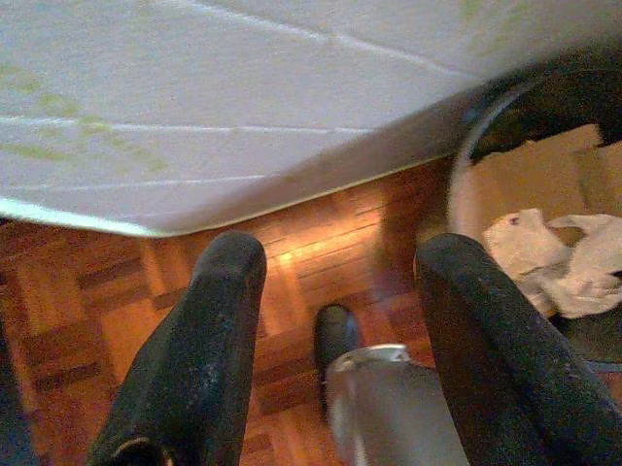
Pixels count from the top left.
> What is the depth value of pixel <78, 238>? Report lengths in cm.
The camera is 64.5 cm from pixel <78, 238>.
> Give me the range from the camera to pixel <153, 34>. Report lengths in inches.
Roughly 6.8 in from the viewpoint.
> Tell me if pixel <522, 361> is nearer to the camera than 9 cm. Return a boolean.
true
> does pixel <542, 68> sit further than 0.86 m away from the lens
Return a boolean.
false
